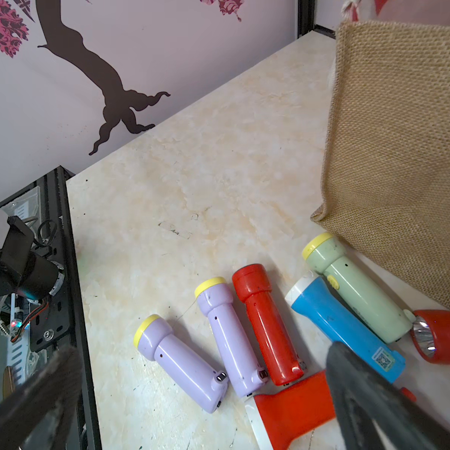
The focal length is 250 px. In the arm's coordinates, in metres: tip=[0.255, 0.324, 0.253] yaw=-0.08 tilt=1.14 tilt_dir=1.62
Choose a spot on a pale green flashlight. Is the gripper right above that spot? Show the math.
Pale green flashlight: at (388, 321)
Going straight down, the gripper lands at: (257, 400)
Error right in the picture ≈ 0.139 m
Error up in the picture ≈ 0.061 m
Picture right, in the arm's axes = (cos(yaw), sin(yaw)) = (cos(-0.08), sin(-0.08)) = (0.997, -0.080)
Picture up, in the arm's axes = (-sin(yaw), cos(yaw)) = (0.080, 0.997)
Move = error right · picture right + error up · picture up = 0.139 · (0.997, -0.080) + 0.061 · (0.080, 0.997) = (0.143, 0.050) m
Goal = tip + move = (0.255, 0.324) + (0.143, 0.050) = (0.398, 0.374) m
Distance to move = √(0.143² + 0.050²) = 0.151 m
Lined up (within 0.02 m)? 0.151 ≥ 0.02, so no
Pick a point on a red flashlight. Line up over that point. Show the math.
Red flashlight: at (285, 368)
Going straight down, the gripper lands at: (257, 400)
Error right in the picture ≈ 0.032 m
Error up in the picture ≈ 0.026 m
Picture right, in the arm's axes = (cos(yaw), sin(yaw)) = (cos(-0.08), sin(-0.08)) = (0.997, -0.080)
Picture up, in the arm's axes = (-sin(yaw), cos(yaw)) = (0.080, 0.997)
Move = error right · picture right + error up · picture up = 0.032 · (0.997, -0.080) + 0.026 · (0.080, 0.997) = (0.034, 0.023) m
Goal = tip + move = (0.255, 0.324) + (0.034, 0.023) = (0.289, 0.347) m
Distance to move = √(0.034² + 0.023²) = 0.041 m
Lined up before the move (within 0.02 m)? 0.041 ≥ 0.02, so no
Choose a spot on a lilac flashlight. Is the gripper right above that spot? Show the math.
Lilac flashlight: at (203, 381)
Going straight down, the gripper lands at: (257, 400)
Error right in the picture ≈ -0.057 m
Error up in the picture ≈ 0.017 m
Picture right, in the arm's axes = (cos(yaw), sin(yaw)) = (cos(-0.08), sin(-0.08)) = (0.997, -0.080)
Picture up, in the arm's axes = (-sin(yaw), cos(yaw)) = (0.080, 0.997)
Move = error right · picture right + error up · picture up = -0.057 · (0.997, -0.080) + 0.017 · (0.080, 0.997) = (-0.055, 0.022) m
Goal = tip + move = (0.255, 0.324) + (-0.055, 0.022) = (0.200, 0.346) m
Distance to move = √((-0.055)² + 0.022²) = 0.059 m
Lined up (within 0.02 m)? 0.059 ≥ 0.02, so no
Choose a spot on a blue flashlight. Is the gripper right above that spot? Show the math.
Blue flashlight: at (311, 300)
Going straight down, the gripper lands at: (257, 400)
Error right in the picture ≈ 0.070 m
Error up in the picture ≈ 0.084 m
Picture right, in the arm's axes = (cos(yaw), sin(yaw)) = (cos(-0.08), sin(-0.08)) = (0.997, -0.080)
Picture up, in the arm's axes = (-sin(yaw), cos(yaw)) = (0.080, 0.997)
Move = error right · picture right + error up · picture up = 0.070 · (0.997, -0.080) + 0.084 · (0.080, 0.997) = (0.077, 0.078) m
Goal = tip + move = (0.255, 0.324) + (0.077, 0.078) = (0.332, 0.402) m
Distance to move = √(0.077² + 0.078²) = 0.110 m
Lined up (within 0.02 m)? 0.110 ≥ 0.02, so no
